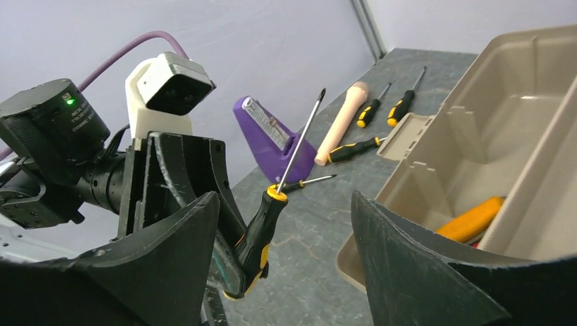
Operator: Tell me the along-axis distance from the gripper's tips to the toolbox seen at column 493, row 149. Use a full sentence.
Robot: Counting only the direction the gripper points, the toolbox seen at column 493, row 149 is ahead of the jaw tips by 21.0 centimeters.
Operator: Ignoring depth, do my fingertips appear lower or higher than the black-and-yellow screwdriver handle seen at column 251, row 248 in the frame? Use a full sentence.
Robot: The fingertips are higher in the frame.
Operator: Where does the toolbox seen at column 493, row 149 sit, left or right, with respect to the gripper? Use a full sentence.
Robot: The lateral correction needed for the toolbox seen at column 493, row 149 is to the right.
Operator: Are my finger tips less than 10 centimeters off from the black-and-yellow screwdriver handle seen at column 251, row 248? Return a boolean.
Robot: true
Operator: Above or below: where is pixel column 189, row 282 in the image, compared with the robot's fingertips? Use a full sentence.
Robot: In the image, pixel column 189, row 282 is below the robot's fingertips.
